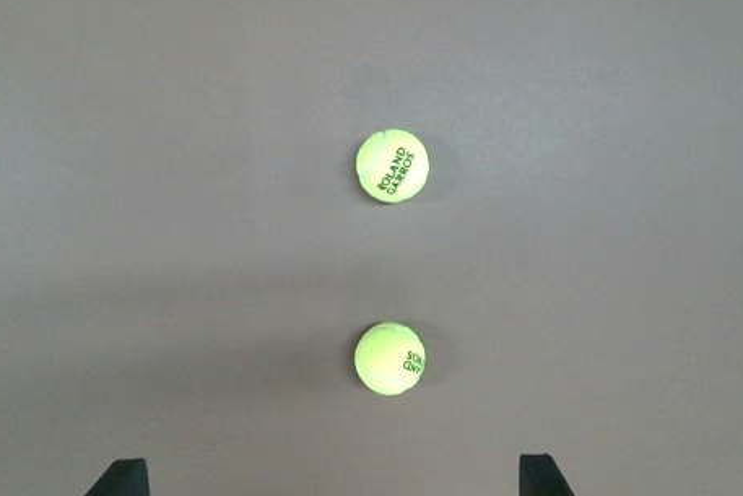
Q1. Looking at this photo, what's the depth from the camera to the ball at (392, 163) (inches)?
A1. approx. 22.4 inches

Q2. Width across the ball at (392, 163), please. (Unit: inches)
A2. approx. 2.6 inches

